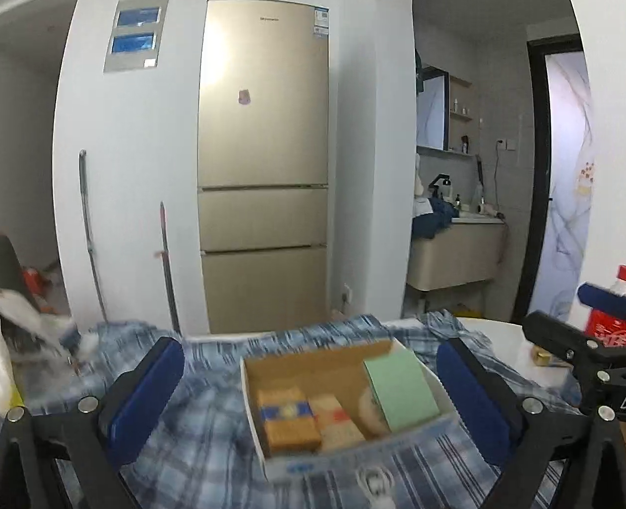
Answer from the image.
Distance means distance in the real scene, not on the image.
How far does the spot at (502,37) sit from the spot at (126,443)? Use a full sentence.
Taking depth into account, the spot at (126,443) and the spot at (502,37) are 8.8 feet apart.
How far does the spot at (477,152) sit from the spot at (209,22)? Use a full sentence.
Taking depth into account, the spot at (209,22) and the spot at (477,152) are 6.7 feet apart.
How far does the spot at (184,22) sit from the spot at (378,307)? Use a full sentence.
Taking depth into account, the spot at (378,307) and the spot at (184,22) are 6.3 feet apart.
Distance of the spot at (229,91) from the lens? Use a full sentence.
The range from the camera to the spot at (229,91) is 3.3 feet.
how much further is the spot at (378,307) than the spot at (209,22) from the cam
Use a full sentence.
The depth of the spot at (378,307) exceeds that of the spot at (209,22) by 2.2 feet.
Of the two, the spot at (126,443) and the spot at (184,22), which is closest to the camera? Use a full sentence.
Comparing the spot at (126,443) with the spot at (184,22), the nearer to the camera is the spot at (126,443).
